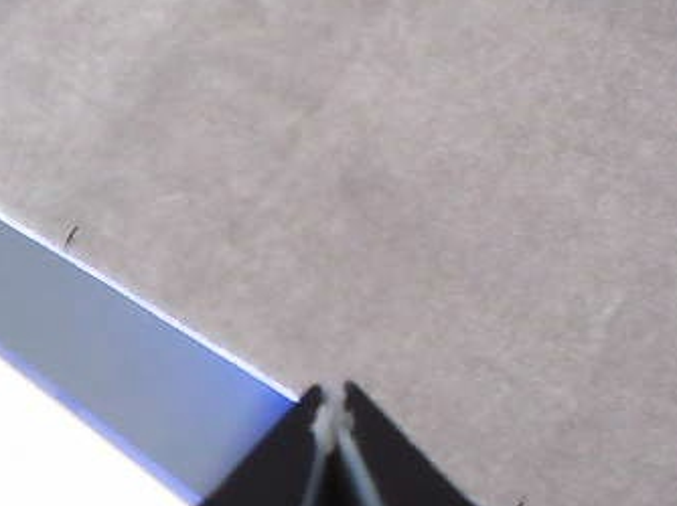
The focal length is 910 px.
**How far does the camera sit from point column 276, row 13?
(A) 39.5 cm
(B) 56.2 cm**
(A)

**How far does the camera sit from point column 615, row 90?
(A) 32.7 cm
(B) 51.1 cm**
(A)

**How far does the camera sit from point column 82, row 254?
(A) 39.0 cm
(B) 63.9 cm**
(A)

**How far does the camera sit from point column 351, row 195?
(A) 78.6 cm
(B) 35.3 cm
(C) 23.6 cm
(D) 52.6 cm**
(B)

